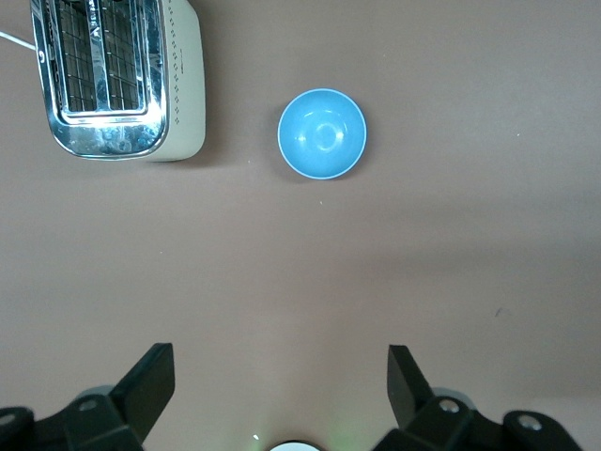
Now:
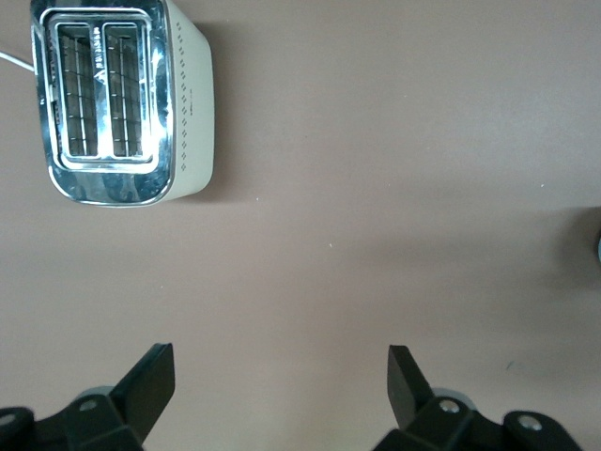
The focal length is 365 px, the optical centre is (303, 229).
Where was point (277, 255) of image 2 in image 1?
[270, 215]
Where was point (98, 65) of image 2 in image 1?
[93, 23]
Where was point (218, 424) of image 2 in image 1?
[220, 386]
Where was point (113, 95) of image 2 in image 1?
[108, 53]
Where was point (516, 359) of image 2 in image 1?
[504, 307]
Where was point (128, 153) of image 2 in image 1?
[124, 108]
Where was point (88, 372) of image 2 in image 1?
[93, 340]
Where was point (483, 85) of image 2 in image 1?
[457, 42]
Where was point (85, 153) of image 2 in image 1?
[84, 110]
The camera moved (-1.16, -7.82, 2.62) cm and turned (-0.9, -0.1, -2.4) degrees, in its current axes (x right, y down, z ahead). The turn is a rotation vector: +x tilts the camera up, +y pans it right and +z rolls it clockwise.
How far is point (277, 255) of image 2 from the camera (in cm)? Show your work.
In image 1: (270, 215)
Lens distortion: small
With the camera's turn undone = (270, 215) rotated by (0.9, 0.1, 2.4) degrees = (271, 208)
Disparity in y = 208 − 255 = -47 px
Pixels from centre = 208 − 229 = -21 px
Depth = (focal length × move down − pixels from centre × move ahead) ÷ disparity = (365 × (-7.82) − (-21) × 2.62) ÷ (-47) = (-2854.3 − (-55.02)) ÷ (-47) = -2799.28 ÷ (-47) = 59.6 cm
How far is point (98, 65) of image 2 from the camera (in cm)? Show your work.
In image 1: (93, 23)
Lens distortion: small
With the camera's turn undone = (93, 23) rotated by (0.9, 0.1, 2.4) degrees = (101, 7)
Disparity in y = 7 − 65 = -58 px
Pixels from centre = 7 − 229 = -222 px
Depth = (focal length × move down − pixels from centre × move ahead) ÷ disparity = (365 × (-7.82) − (-222) × 2.62) ÷ (-58) = (-2854.3 − (-581.64)) ÷ (-58) = -2272.66 ÷ (-58) = 39.2 cm
